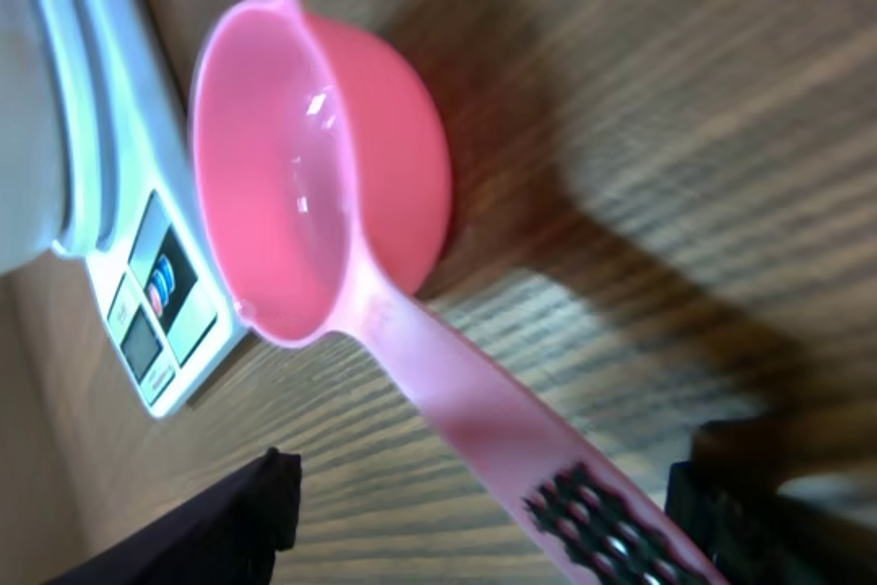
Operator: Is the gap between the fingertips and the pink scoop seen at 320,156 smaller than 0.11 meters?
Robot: yes
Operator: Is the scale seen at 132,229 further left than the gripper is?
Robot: yes
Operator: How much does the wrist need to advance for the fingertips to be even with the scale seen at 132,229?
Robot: 14.0 centimeters
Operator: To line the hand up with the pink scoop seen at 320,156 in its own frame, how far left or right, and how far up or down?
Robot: left: 4.0 centimeters, then up: 4.8 centimeters
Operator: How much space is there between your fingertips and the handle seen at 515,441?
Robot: 2.5 centimeters
